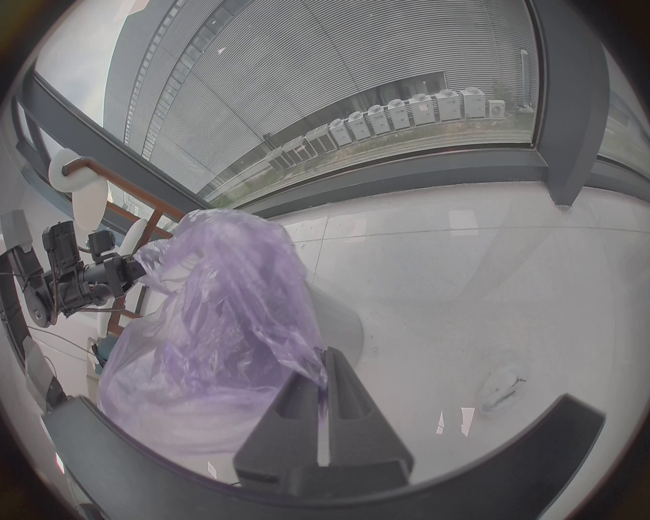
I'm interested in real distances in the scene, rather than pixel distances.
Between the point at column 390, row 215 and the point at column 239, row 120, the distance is 20.3 inches.
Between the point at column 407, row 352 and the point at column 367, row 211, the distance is 14.5 inches.
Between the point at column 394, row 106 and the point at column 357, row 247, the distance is 14.2 inches.
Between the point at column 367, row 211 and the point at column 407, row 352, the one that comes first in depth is the point at column 407, row 352.
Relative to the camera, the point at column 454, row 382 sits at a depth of 9.0 inches.
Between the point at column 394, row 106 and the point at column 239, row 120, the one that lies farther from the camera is the point at column 239, row 120.
